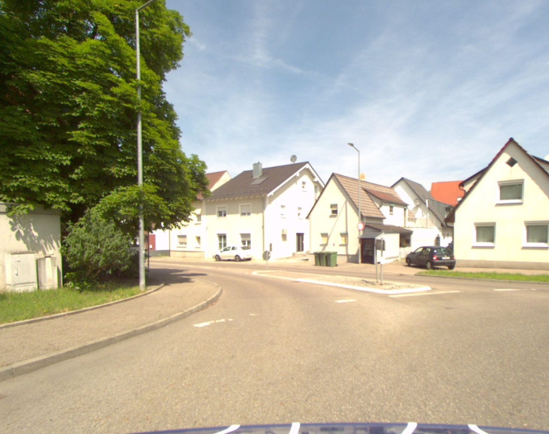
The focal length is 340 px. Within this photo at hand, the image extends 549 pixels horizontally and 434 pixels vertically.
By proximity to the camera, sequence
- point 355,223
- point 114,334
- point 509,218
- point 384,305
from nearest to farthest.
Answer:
point 114,334 → point 384,305 → point 509,218 → point 355,223

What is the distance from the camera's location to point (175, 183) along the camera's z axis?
38.2 ft

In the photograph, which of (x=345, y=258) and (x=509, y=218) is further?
(x=345, y=258)

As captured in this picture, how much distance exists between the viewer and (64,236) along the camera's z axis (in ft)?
29.9

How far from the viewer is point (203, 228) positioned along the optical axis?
37.2 m

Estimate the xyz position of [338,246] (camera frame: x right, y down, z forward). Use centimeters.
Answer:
(521, 239, 2720)

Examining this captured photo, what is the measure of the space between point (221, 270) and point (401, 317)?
16.3 meters

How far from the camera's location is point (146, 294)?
10.4 metres

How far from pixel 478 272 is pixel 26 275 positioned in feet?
61.1

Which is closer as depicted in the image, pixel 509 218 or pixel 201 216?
pixel 509 218

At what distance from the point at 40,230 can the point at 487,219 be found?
21945mm

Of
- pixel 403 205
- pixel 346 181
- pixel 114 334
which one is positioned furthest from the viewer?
pixel 403 205

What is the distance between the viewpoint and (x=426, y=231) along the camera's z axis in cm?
3078

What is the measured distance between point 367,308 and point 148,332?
5536 millimetres

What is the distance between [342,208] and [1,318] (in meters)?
23.2

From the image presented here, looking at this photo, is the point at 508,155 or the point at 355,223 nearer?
the point at 508,155

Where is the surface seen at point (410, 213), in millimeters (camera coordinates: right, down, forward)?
(13579, -327, 33430)

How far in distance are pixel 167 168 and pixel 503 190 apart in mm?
19122

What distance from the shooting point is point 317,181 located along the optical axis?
126 ft

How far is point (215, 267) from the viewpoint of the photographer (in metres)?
25.2

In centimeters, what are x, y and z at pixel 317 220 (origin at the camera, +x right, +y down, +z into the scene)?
(374, 34, 2870)

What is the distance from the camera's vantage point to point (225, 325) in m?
7.30

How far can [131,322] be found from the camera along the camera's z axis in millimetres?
6929
